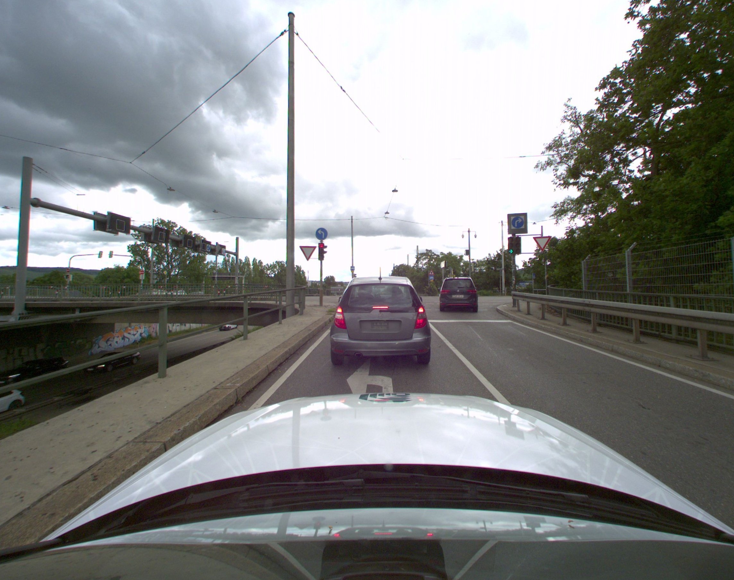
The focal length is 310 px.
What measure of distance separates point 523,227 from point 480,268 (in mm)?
44250

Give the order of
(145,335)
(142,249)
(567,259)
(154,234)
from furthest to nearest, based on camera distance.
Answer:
(142,249) → (145,335) → (154,234) → (567,259)

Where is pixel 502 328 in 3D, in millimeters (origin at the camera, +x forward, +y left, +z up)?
(9186, -4090, -1130)

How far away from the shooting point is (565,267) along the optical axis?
1677 centimetres

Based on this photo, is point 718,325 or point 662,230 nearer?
point 718,325

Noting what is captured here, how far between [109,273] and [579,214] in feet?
245

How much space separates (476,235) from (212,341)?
39.1m

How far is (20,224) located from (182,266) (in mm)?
69413

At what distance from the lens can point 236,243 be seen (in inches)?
1663

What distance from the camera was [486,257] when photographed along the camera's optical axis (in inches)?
1961

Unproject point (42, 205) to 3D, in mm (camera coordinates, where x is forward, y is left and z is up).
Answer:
(18181, 18230, 4718)

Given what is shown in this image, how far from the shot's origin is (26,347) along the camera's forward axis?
3138 centimetres

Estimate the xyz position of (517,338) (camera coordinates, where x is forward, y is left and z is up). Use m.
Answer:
(7.67, -3.78, -1.19)

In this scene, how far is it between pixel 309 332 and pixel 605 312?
7112 millimetres

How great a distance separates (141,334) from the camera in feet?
154

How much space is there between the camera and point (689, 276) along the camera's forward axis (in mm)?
12011

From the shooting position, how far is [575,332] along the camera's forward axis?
7.67 m

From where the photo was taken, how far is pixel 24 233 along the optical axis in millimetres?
17433

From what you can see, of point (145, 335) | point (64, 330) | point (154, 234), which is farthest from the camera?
point (145, 335)

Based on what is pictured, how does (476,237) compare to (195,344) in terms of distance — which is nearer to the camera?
(476,237)

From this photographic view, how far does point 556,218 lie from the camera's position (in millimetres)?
19304

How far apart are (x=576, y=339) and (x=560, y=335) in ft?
1.96
